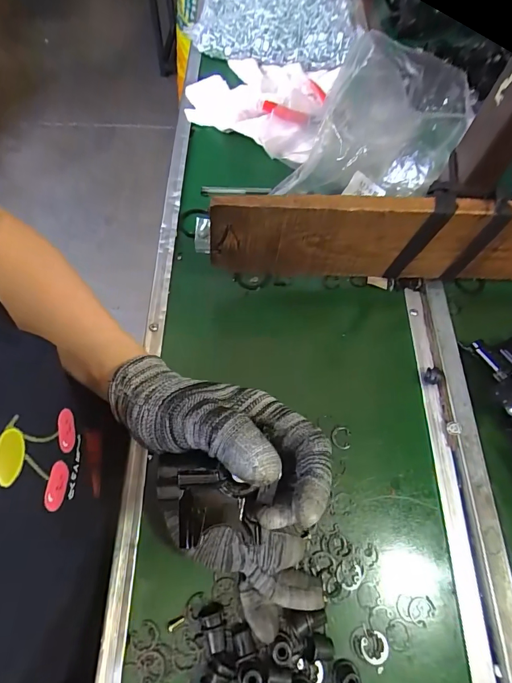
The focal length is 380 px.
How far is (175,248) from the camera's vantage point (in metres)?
0.405

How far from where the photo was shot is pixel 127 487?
0.306m

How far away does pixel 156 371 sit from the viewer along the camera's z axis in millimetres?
248

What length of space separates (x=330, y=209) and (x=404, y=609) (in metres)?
0.301

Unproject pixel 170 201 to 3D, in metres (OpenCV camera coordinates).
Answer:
(-0.095, -0.156, 0.425)

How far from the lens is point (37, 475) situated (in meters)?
0.195

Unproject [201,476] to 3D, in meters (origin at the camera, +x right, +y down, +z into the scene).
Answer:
(-0.029, 0.072, 0.203)

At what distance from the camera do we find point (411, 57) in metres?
0.263

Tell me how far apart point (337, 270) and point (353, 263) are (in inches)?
0.71

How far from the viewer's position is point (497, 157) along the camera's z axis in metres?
0.254

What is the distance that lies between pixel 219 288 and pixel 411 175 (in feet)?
0.672

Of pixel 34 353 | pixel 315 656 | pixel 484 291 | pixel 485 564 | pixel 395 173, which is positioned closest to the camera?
pixel 34 353

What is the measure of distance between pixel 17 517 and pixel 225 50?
1.783 feet

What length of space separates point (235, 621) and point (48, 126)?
5.016ft

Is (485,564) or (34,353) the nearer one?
(34,353)

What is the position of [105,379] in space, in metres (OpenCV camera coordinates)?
(-0.103, 0.026, 0.262)

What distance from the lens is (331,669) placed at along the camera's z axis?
26.7cm

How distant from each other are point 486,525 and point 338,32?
0.529 meters

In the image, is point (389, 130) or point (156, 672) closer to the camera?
point (156, 672)

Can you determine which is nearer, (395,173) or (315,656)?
(315,656)

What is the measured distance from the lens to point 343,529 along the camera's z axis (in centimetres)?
30.4

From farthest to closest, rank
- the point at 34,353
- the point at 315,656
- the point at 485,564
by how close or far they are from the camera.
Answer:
the point at 485,564 > the point at 315,656 > the point at 34,353

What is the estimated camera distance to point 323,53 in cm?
47.3
